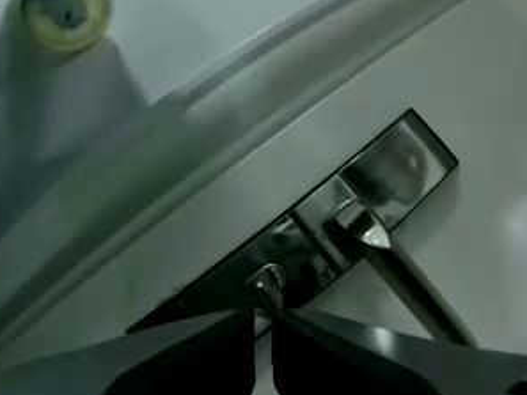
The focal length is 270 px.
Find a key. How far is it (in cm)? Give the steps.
Position in the image: (263, 284)
Edge pixels: (262, 310), (265, 265)
Size in pixels = √((265 − 262)² + (310 − 265)²) = 45 px
True size ≈ 3.5 cm
Distance from the camera = focal length × true size ÷ size in pixels = 270 × 3.5 ÷ 45 = 21.0 cm
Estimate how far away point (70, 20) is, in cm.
26.9
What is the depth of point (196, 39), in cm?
29.5
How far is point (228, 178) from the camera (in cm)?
23.0
